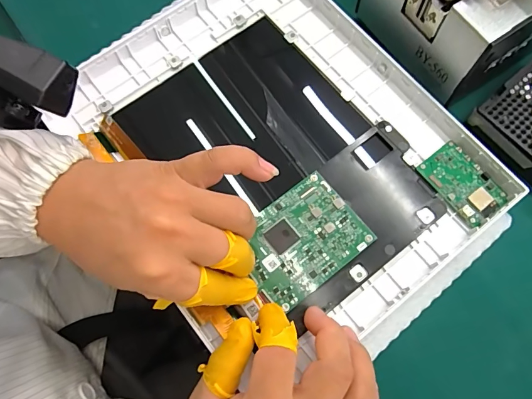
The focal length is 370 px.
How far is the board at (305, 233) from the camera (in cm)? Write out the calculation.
Opposite edges: (259, 289), (354, 211)
Real size: about 9.0 cm
Size in pixels = sqrt((354 - 259)^2 + (289 - 211)^2) = 123 px
Depth = focal length * real size / size in pixels = 370 * 9.0 / 123 = 27.1 cm
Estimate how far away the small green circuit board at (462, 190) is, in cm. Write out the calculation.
Opposite edges: (432, 153), (492, 216)
Real size: about 6.7 cm
Size in pixels = sqrt((492 - 432)^2 + (216 - 153)^2) = 87 px
Depth = focal length * real size / size in pixels = 370 * 6.7 / 87 = 28.5 cm
